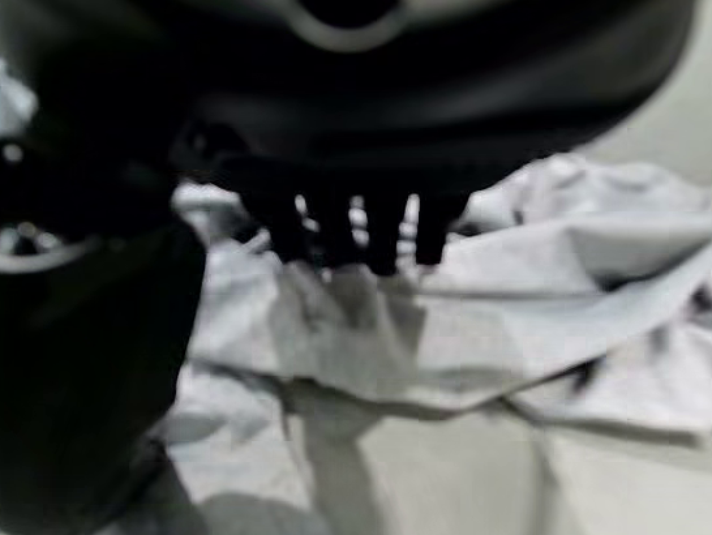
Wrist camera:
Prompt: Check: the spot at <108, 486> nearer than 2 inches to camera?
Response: no

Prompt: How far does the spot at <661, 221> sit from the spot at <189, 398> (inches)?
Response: 7.6 inches

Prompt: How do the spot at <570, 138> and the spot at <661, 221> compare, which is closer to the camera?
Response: the spot at <570, 138>

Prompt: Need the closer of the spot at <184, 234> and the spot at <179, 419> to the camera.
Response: the spot at <184, 234>

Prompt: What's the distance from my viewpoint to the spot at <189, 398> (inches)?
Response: 4.7 inches

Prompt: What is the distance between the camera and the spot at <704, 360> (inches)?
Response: 5.8 inches

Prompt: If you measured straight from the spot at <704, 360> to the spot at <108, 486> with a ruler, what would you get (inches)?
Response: 7.8 inches

